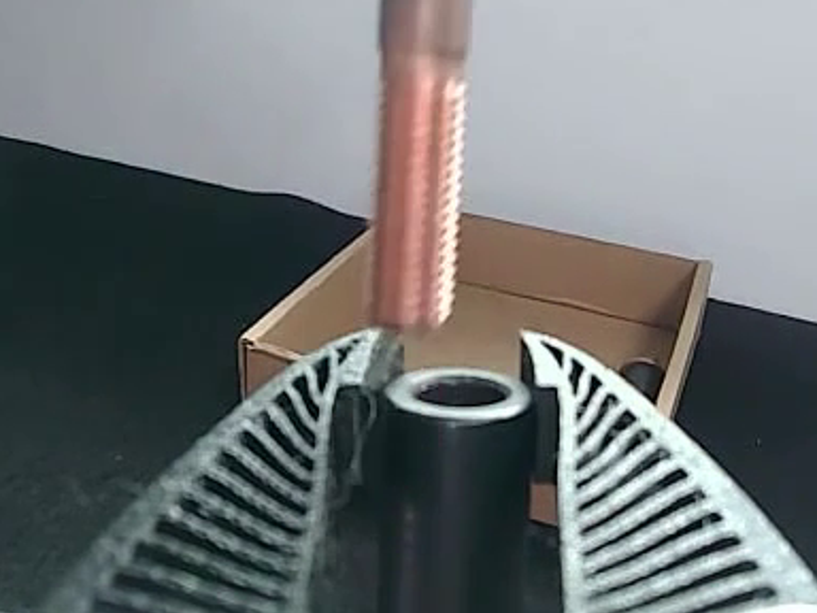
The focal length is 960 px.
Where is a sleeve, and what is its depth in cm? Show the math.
Pixel: (452, 543)
Opposite edges: (379, 531), (524, 531)
Span in the image = 524 − 379 = 145 px
True span ≈ 1.8 cm
Depth = focal length × true span / span in the image = 960 × 1.8 / 145 = 11.9 cm
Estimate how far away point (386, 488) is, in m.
0.12
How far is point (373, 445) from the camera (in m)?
0.12
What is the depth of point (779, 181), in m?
0.47
